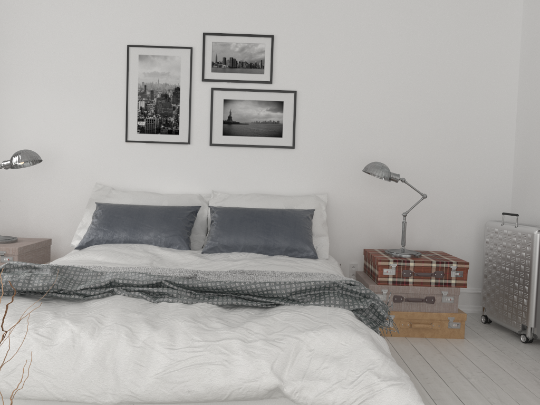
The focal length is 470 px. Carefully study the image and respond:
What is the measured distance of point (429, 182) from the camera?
3993mm

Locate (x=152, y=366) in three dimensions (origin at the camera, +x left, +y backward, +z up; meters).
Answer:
(0.42, -1.68, -0.59)

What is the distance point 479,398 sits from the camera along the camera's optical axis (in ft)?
7.89

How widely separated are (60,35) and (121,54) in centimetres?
53

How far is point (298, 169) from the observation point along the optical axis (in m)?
3.98

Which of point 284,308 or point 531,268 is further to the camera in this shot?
point 531,268

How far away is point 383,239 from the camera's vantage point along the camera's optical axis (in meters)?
4.02

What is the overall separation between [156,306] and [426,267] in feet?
6.69

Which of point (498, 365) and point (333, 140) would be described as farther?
point (333, 140)

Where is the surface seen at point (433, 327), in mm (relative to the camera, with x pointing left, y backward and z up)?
(-1162, -3328, -888)

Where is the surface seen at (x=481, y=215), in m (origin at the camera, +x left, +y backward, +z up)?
(-1.82, -4.01, -0.11)

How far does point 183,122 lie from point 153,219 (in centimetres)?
98

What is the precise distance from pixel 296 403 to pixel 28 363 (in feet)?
3.16

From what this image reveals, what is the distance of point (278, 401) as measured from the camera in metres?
1.75

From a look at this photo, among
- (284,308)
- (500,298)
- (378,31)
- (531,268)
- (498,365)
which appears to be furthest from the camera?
(378,31)

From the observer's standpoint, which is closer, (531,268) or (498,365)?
(498,365)

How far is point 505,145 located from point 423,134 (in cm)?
70

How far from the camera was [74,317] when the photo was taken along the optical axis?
186 cm

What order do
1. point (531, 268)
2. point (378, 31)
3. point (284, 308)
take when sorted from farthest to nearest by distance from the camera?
point (378, 31)
point (531, 268)
point (284, 308)

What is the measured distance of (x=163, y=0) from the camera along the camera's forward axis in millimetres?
3907

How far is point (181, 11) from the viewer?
391 centimetres

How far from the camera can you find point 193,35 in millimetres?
3923

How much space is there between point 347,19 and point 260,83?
2.98ft
